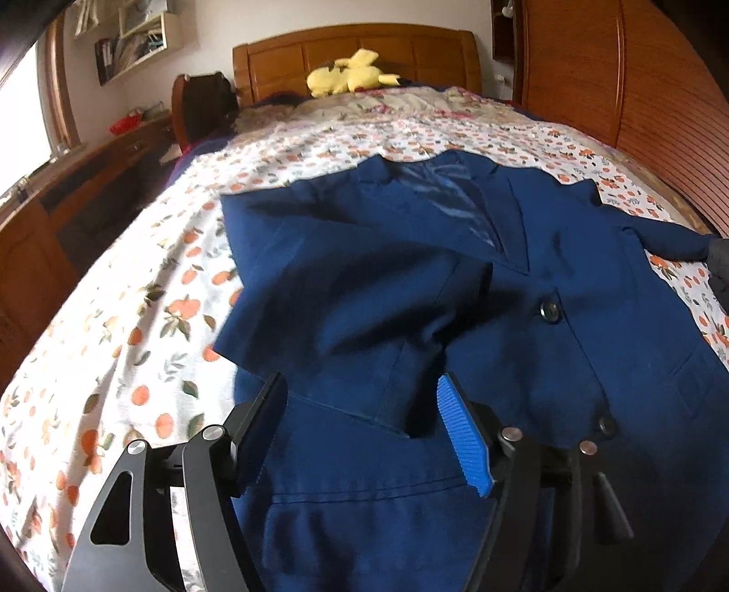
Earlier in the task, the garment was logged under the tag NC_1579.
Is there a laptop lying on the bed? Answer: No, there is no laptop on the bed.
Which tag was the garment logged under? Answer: NC_1579
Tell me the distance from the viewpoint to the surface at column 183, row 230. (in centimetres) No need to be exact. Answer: 32 cm
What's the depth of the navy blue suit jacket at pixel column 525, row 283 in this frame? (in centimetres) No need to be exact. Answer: 21 cm
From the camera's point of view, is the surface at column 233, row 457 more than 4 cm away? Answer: Yes
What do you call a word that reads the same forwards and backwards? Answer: A palindrome
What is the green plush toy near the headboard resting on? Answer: The toy is yellow, and it's on the bed.
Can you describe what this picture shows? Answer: A dark blue jacket lies partly folded on a bed with a fruit-patterned sheet, with black gripper fingers in the foreground and wooden furniture around the room.
